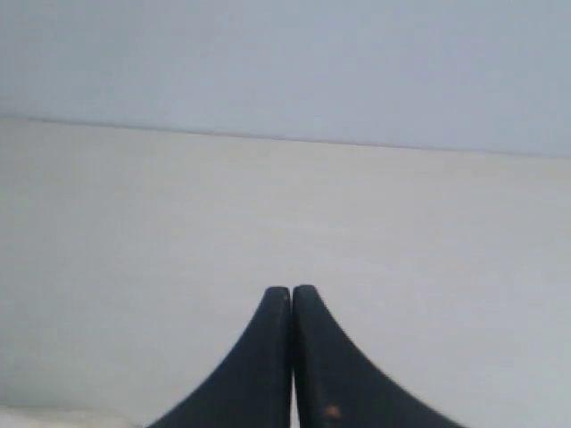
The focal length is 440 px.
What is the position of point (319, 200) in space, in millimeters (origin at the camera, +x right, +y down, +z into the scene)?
(40, 4, 486)

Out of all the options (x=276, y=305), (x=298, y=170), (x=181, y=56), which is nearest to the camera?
(x=276, y=305)

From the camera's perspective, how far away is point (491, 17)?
39.5cm

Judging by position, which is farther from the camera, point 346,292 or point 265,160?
point 265,160

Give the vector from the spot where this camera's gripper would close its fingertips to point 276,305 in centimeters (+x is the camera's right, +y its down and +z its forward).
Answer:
(-0.3, -0.8, -1.7)

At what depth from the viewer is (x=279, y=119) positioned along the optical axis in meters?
0.534

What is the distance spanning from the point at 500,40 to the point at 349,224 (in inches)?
8.89

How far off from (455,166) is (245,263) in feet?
0.857

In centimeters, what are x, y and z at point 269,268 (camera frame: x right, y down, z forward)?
(-1.4, 7.3, 44.2)

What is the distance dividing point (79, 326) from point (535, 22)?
50.1cm

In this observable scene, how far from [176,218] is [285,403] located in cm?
43.0

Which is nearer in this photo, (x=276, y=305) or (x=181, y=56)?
(x=276, y=305)

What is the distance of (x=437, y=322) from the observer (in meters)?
0.402

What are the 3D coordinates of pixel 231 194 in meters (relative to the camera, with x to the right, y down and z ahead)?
(-0.059, -0.002, 0.497)

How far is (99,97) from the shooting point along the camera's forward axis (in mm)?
536

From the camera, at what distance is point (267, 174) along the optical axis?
0.512 m

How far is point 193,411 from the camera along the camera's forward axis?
2.57 inches

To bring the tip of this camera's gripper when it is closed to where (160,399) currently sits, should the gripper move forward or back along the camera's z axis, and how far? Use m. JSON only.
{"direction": "forward", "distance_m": 0.257}

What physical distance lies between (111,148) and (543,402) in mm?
518

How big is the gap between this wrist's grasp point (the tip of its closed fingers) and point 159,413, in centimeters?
31.0

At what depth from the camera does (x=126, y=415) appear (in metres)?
0.372

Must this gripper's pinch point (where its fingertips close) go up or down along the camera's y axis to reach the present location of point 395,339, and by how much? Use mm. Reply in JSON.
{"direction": "down", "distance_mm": 94}

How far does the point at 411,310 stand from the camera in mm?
409

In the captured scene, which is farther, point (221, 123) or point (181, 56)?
point (221, 123)

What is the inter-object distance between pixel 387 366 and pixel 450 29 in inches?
12.18

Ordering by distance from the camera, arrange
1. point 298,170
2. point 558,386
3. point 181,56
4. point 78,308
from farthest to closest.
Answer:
point 298,170, point 181,56, point 78,308, point 558,386

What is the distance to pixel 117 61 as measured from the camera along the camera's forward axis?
48.7 cm
